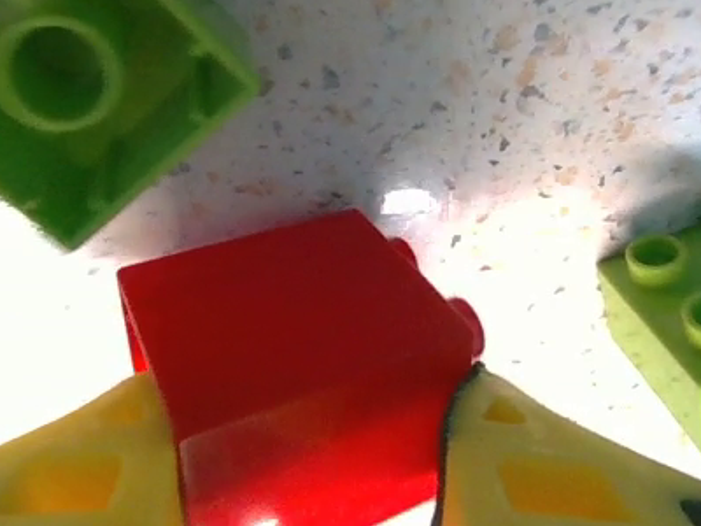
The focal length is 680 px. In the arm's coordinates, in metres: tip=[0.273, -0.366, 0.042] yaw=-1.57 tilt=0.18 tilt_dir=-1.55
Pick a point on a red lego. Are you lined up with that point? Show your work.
Red lego: pixel (286, 348)
Spot straight below the gripper: (312, 421)
Offset right in the image: about -0.004 m
Offset up in the image: about 0.015 m
Image right, in the arm's axes = (cos(yaw), sin(yaw)) = (cos(-1.57), sin(-1.57)) = (0.001, -1.000)
Image up, in the arm's axes = (-sin(yaw), cos(yaw)) = (1.000, 0.001)
Move = offset right * image right + offset up * image up = -0.004 * (0.001, -1.000) + 0.015 * (1.000, 0.001) = (0.015, 0.004) m
Target = tip + move = (0.273, -0.366) + (0.015, 0.004) = (0.288, -0.362) m
Length of the move = sqrt(0.015^2 + 0.004^2) = 0.016 m
Lined up (within 0.02 m)? 0.016 < 0.02, so yes
